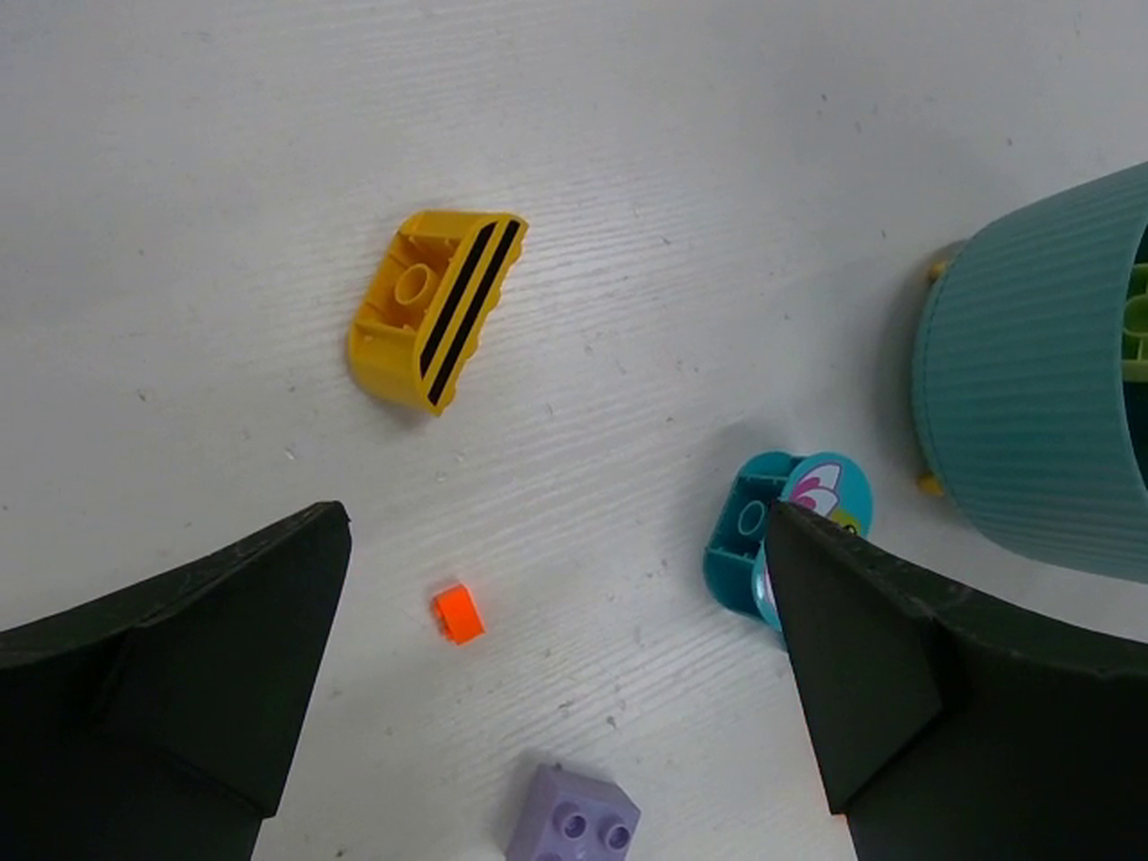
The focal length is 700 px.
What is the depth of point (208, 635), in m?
0.10
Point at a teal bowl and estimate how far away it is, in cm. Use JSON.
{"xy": [1030, 411], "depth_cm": 22.1}
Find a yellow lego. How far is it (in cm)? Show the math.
Pixel: (433, 295)
Endpoints: (385, 399), (470, 212)
Size in the image = √((470 - 385)² + (399 - 212)²) = 205 px
Physical size ≈ 5.9 cm
Depth = focal length · physical size / size in the image = 700 · 5.9 / 205 = 20.1 cm
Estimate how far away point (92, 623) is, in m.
0.08
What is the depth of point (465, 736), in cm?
22.5
